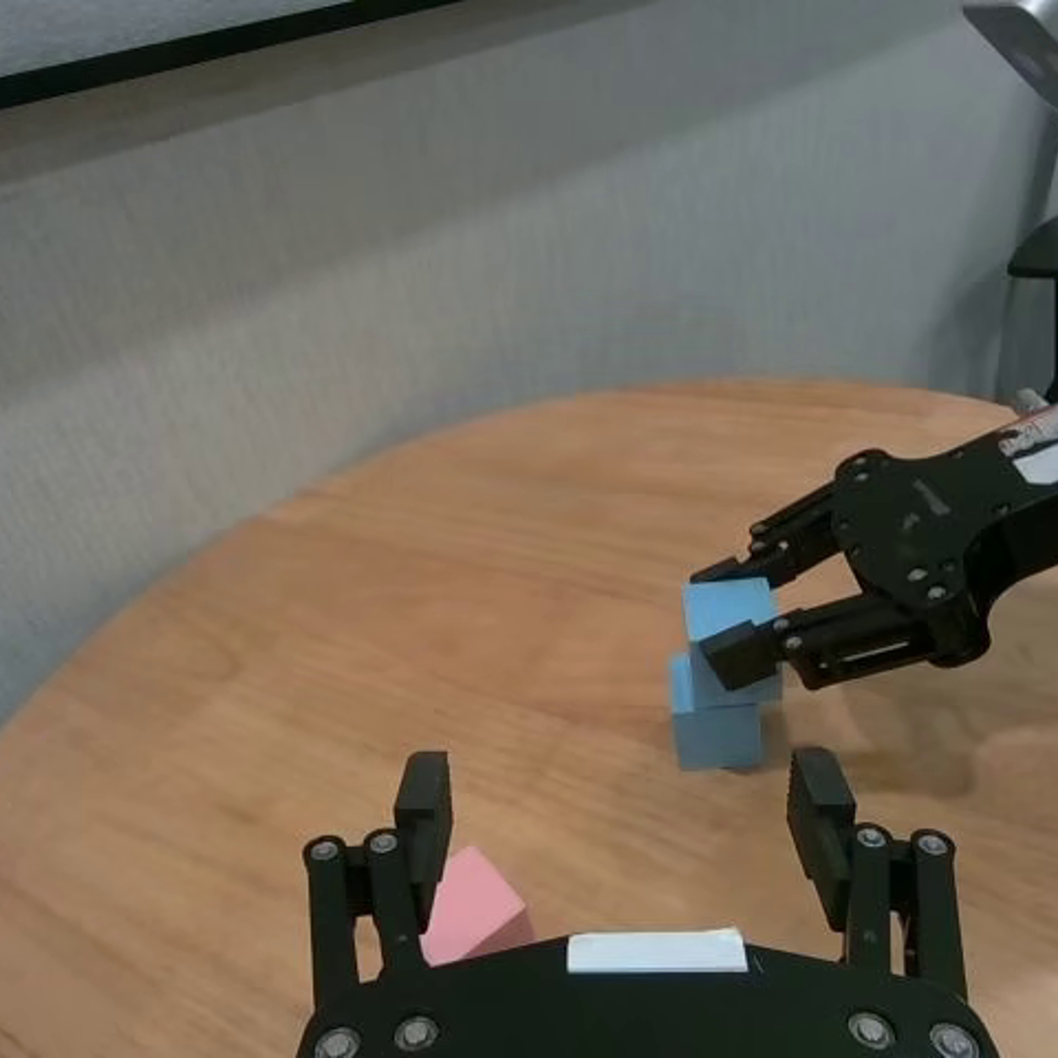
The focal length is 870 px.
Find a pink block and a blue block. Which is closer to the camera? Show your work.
Pink block: pixel (479, 913), depth: about 24.8 cm
Blue block: pixel (710, 737), depth: about 30.6 cm
Comparison: 24.8 < 30.6
Closer: pink block
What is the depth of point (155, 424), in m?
0.475
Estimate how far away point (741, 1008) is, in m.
0.097
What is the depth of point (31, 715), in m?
0.408
